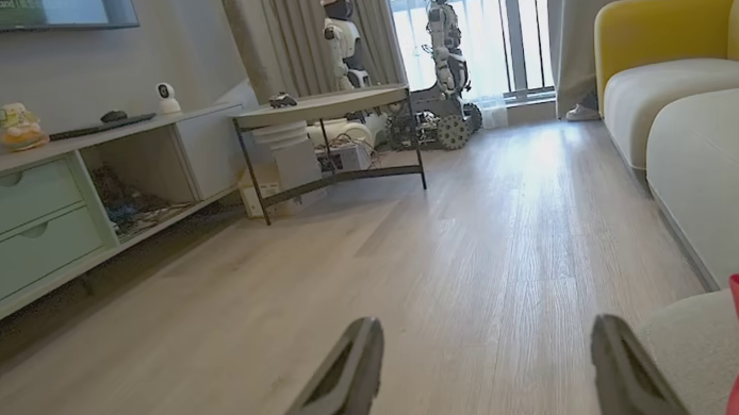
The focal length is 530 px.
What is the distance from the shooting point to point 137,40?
257.4 cm

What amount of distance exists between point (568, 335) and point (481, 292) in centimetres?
31.5

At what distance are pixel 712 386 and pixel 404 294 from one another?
3.561 ft

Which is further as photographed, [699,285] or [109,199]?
[109,199]

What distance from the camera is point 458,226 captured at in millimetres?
1800

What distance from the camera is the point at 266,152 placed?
2.39 metres

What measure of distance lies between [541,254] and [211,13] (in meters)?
2.36

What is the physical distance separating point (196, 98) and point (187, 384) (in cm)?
187.6

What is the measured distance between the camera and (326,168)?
2696 millimetres

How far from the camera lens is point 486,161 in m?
2.61

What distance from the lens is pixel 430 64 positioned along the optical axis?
3407mm

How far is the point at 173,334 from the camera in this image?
150.9 cm

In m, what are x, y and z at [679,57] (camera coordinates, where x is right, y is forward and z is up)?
(1.434, 2.274, 0.710)

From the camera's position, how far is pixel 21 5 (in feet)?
6.76

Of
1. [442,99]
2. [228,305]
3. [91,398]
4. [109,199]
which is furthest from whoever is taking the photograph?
[442,99]

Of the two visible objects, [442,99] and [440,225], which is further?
[442,99]

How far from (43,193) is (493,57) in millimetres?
2689

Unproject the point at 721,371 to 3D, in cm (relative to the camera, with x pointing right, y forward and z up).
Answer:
(25.9, 34.2, -12.2)

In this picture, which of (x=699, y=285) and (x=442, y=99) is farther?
(x=442, y=99)

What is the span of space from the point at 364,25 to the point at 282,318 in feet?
8.39

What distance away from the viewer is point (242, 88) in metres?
3.09

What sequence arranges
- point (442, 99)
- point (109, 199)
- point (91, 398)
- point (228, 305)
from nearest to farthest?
point (91, 398) < point (228, 305) < point (109, 199) < point (442, 99)

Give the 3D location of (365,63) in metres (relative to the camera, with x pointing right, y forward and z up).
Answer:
(-0.007, 3.549, 0.924)
